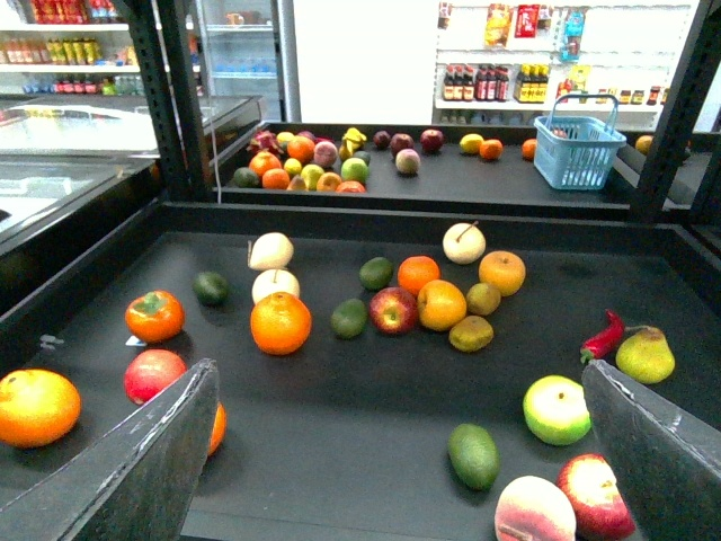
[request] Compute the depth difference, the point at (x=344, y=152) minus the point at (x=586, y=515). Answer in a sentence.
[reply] Along the optical axis, the point at (x=344, y=152) is offset behind the point at (x=586, y=515) by 112.6 centimeters.
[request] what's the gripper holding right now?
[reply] nothing
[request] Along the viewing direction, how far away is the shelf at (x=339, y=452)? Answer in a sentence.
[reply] The camera is separated from the shelf at (x=339, y=452) by 57.9 centimeters.
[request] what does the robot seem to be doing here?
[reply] picking or sorting fruit
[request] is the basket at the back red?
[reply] no, it's light blue.
